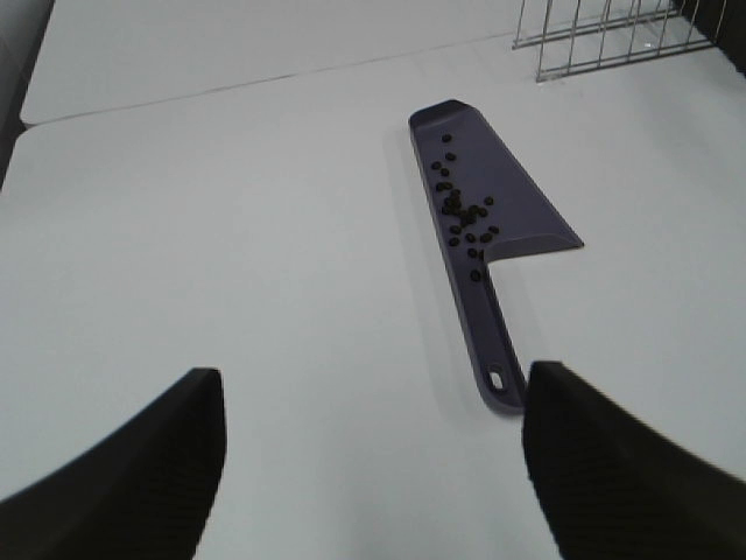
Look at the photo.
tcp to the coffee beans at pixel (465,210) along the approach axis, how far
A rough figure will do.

39 cm

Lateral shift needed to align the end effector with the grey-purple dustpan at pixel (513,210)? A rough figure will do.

13 cm right

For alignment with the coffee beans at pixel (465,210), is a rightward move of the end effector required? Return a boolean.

true

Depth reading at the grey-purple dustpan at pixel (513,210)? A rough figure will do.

51 cm

